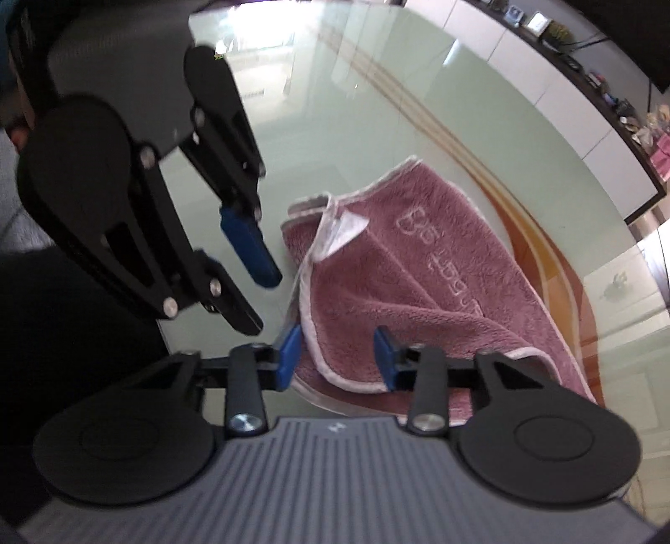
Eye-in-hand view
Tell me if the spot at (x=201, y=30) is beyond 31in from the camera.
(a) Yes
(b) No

b

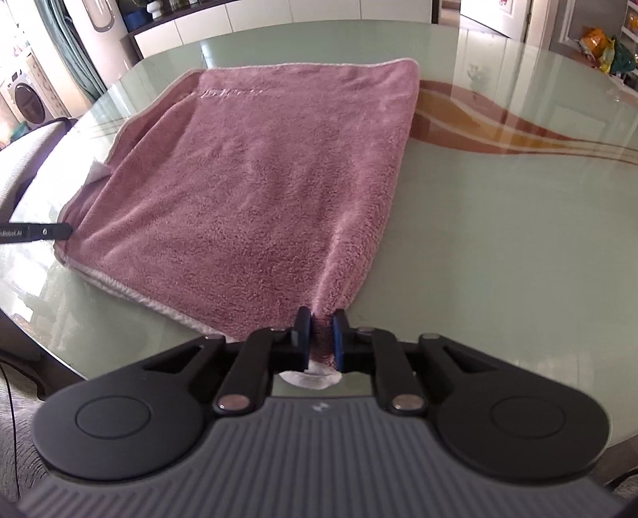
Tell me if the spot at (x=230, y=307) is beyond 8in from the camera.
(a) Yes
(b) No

b

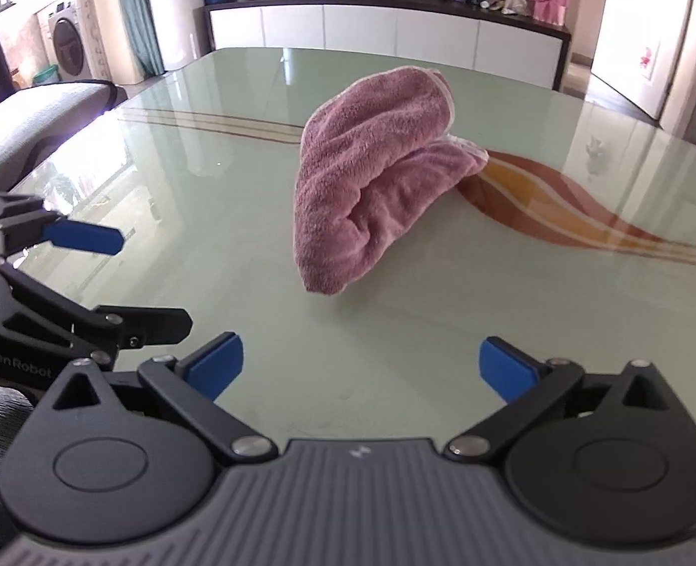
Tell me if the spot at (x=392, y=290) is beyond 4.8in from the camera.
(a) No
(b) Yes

b

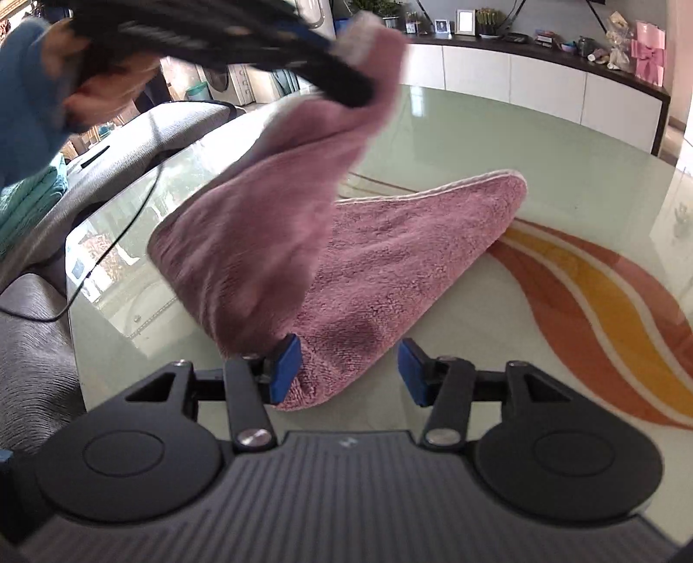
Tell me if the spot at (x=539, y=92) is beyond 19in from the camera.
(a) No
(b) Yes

b

